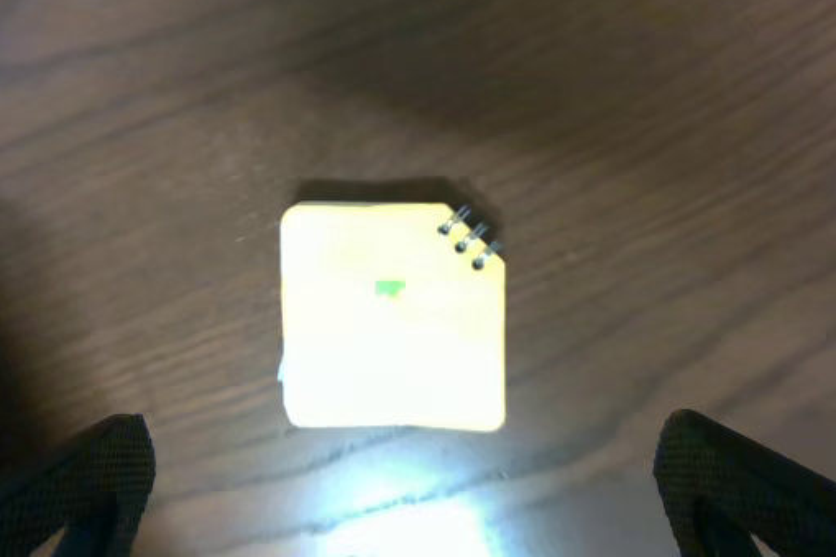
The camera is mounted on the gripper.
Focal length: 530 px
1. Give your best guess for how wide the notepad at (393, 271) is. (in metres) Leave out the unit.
0.08
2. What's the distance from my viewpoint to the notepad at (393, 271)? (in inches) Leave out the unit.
7
